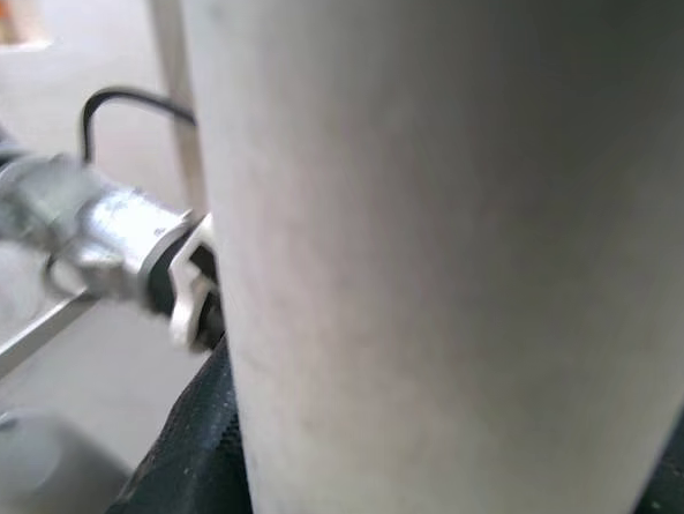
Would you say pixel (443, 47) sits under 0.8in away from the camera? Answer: no
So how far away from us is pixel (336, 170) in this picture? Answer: 1.7in
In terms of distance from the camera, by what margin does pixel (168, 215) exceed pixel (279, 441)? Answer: 8.9in
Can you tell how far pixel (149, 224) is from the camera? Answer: 10.4in
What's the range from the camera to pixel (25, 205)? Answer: 10.3in
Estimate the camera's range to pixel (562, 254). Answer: 1.7in
